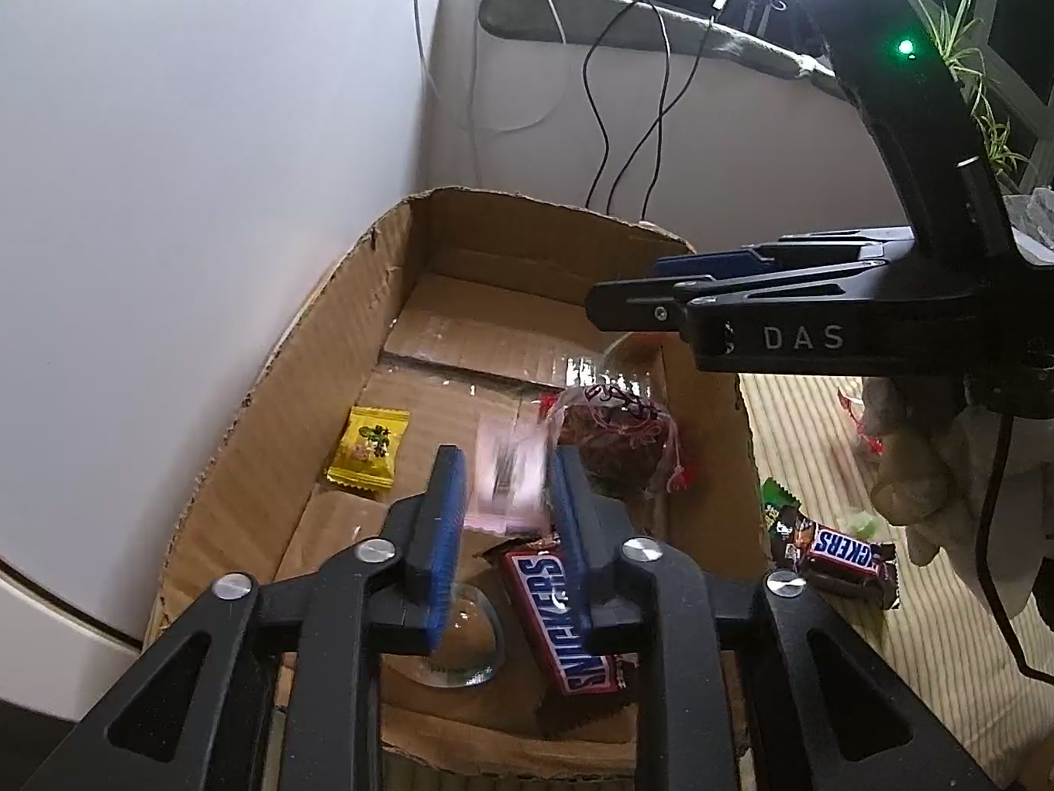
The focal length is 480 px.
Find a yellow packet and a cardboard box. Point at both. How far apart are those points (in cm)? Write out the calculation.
Yellow packet: at (368, 446), depth ≈ 19.0 cm
Cardboard box: at (449, 316), depth ≈ 26.8 cm
Offset across the image ≈ 6.2 cm
Depth offset = 26.8 - 19.0 = 7.8 cm
Total distance = sqrt(offset across the image^2 + depth offset^2) = sqrt(6.2^2 + 7.8^2) = 10.0 cm
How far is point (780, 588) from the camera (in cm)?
6.4
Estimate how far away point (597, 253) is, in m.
0.276
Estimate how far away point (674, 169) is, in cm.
57.9
